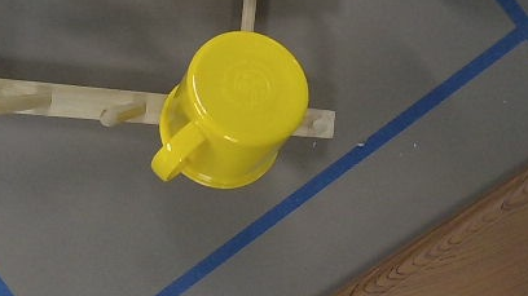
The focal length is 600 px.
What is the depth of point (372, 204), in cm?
41.3
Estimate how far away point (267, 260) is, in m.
0.42
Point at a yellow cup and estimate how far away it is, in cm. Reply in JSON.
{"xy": [237, 105], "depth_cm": 30.6}
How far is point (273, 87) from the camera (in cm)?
31.3
